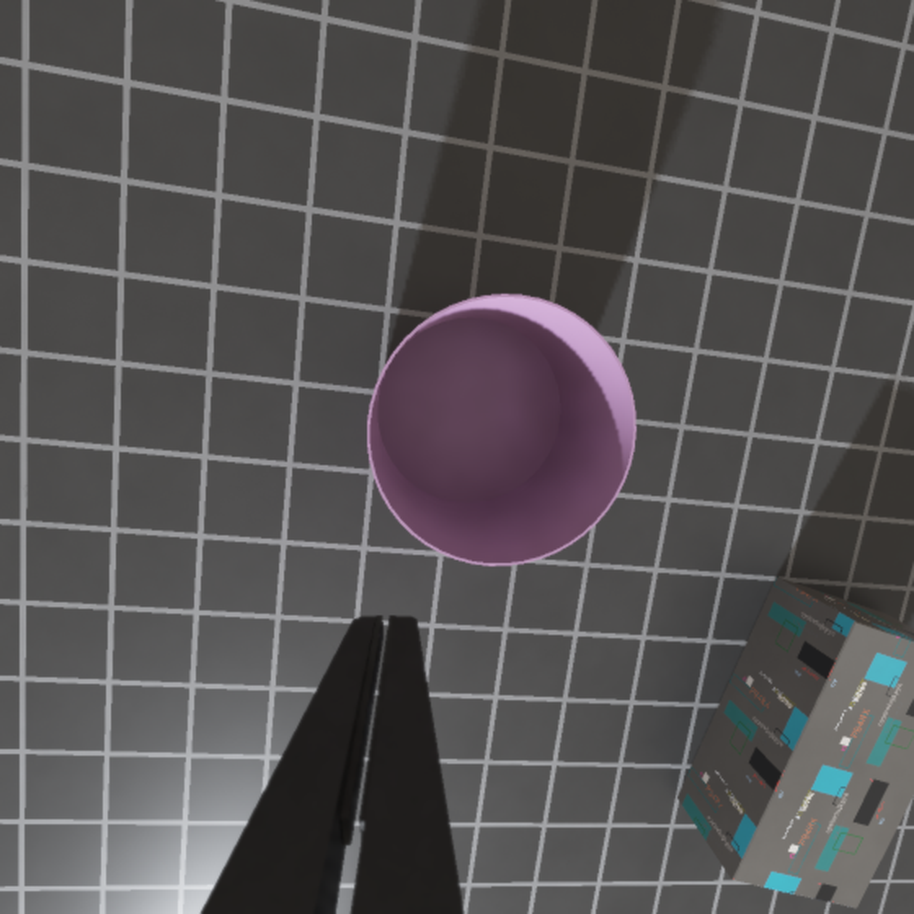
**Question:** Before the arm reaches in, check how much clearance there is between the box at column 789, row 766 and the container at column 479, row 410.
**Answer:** 19.4 centimetres

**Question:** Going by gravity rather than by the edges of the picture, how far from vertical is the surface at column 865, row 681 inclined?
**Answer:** 90 degrees

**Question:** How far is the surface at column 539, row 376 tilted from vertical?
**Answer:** 90 degrees

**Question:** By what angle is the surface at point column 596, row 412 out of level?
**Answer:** 88 degrees

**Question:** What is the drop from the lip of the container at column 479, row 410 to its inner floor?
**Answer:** 10.4 centimetres

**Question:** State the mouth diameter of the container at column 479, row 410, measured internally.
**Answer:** 12.2 centimetres

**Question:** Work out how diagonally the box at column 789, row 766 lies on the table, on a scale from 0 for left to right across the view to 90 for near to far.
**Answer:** 70 degrees

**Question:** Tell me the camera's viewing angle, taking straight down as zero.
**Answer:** 12 degrees

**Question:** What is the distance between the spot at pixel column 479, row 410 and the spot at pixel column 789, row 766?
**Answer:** 29.3 centimetres

